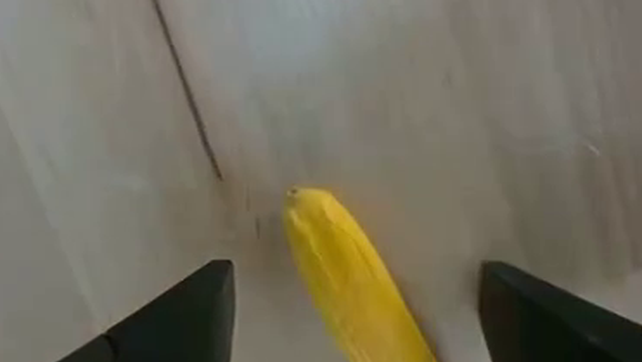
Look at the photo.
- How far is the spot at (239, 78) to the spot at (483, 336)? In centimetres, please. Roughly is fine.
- about 7 centimeters
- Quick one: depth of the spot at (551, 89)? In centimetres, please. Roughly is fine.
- about 10 centimeters
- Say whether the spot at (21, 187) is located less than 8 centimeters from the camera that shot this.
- no
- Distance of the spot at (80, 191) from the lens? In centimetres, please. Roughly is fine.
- about 12 centimeters
